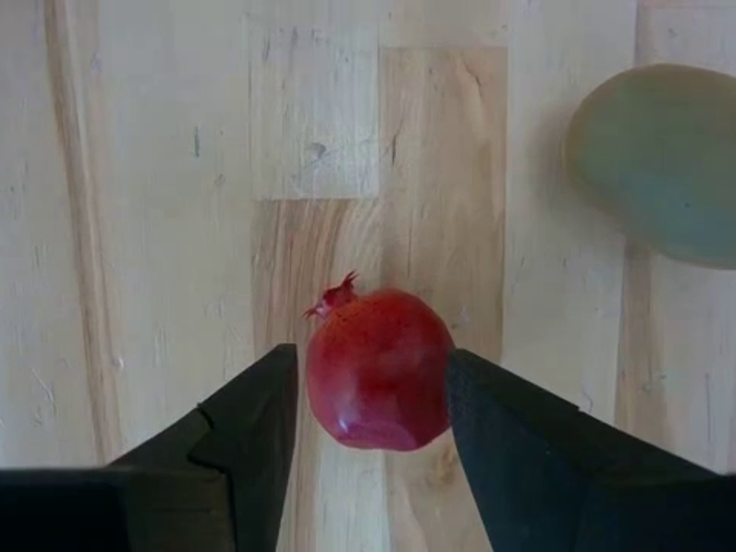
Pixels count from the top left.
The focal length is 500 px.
Q1. Which one's nearer, the spot at pixel (100, 394) or the spot at pixel (425, 365)?
A1. The spot at pixel (425, 365).

Q2. dist the small red fruit seen at (377, 368) to the spot at pixel (100, 321)?
A2. 94 mm.

Q3. Let me check the distance from the spot at pixel (327, 489) to the spot at pixel (100, 28).
A3. 169 mm.

Q4. Please give distance of the spot at pixel (100, 394) from the spot at pixel (410, 220).
A4. 119 mm.

Q5. How much distance separates the camera from the small red fruit seen at (377, 368)?
A5. 130 mm.

Q6. need distance the spot at pixel (425, 365) to the spot at pixel (698, 290)
A6. 117 mm.

